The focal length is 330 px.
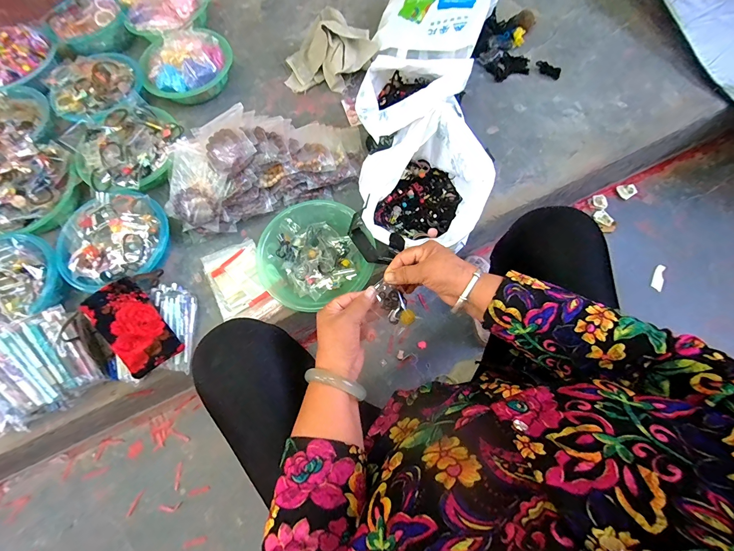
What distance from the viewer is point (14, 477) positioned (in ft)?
2.58

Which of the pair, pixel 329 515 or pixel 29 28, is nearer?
pixel 329 515

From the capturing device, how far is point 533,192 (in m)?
0.78

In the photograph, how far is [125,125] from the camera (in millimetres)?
752

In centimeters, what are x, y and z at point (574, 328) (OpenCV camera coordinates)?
(21.9, 5.6, 34.7)

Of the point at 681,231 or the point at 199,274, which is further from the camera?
the point at 681,231

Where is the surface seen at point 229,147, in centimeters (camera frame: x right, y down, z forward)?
(-27.9, -25.9, 66.5)

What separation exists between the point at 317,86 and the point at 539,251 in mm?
758

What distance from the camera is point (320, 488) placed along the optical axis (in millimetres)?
315

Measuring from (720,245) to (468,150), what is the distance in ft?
2.89

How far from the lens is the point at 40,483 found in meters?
0.78

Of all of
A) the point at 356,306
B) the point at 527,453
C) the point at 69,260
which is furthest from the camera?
the point at 69,260

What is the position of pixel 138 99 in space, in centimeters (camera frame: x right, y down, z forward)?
(-55.1, -42.2, 79.0)

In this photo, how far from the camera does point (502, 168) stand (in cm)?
80.4

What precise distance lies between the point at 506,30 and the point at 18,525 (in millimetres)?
1779

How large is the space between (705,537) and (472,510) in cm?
11.2

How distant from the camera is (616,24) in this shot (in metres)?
0.96

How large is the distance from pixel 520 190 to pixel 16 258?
43.01 inches

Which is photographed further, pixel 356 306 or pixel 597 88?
pixel 597 88

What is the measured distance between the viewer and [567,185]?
800 mm

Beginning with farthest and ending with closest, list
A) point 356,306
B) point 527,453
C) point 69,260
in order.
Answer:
point 69,260 > point 356,306 > point 527,453

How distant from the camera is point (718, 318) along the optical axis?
33.80 inches

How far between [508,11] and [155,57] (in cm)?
100.1
